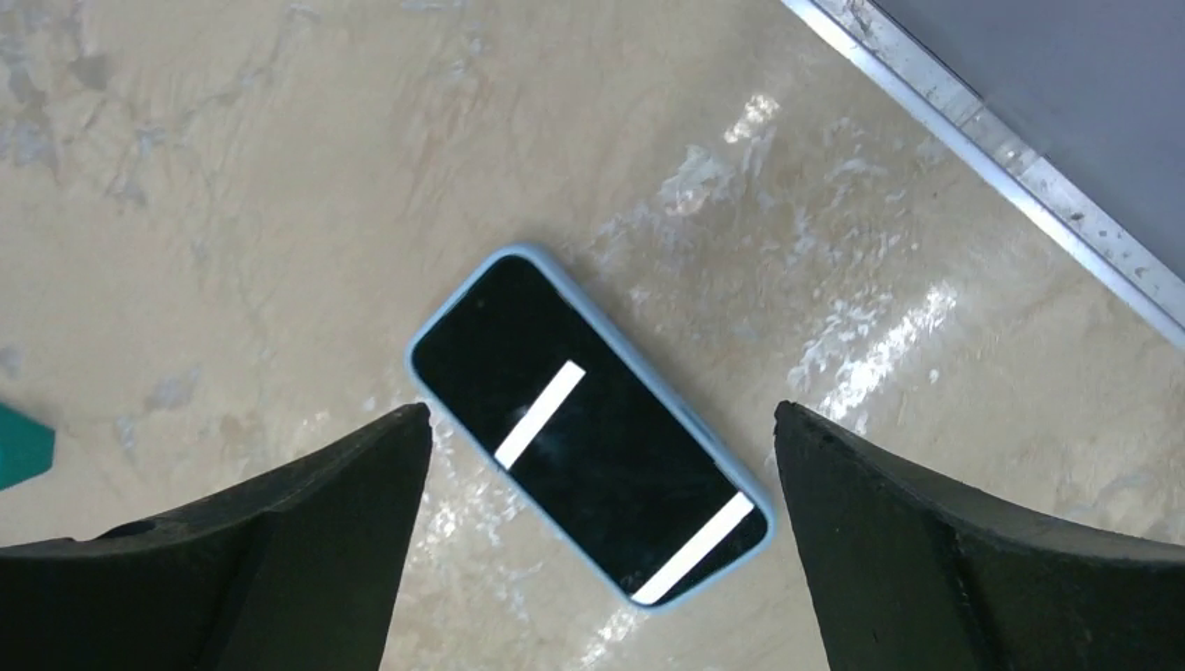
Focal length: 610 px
need distance the light blue case at (524, 250) to the phone at (524, 362)
Measure in metres. Reply in plain English. -> Approximately 0.042 m.
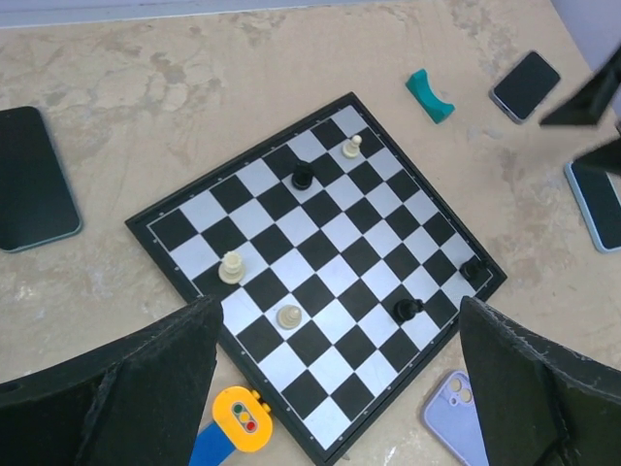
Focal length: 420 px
need distance the phone case at (448, 413) to the yellow round-topped block at (243, 419)
Measure in metres. Reply in plain English. -> Approximately 0.231 m.
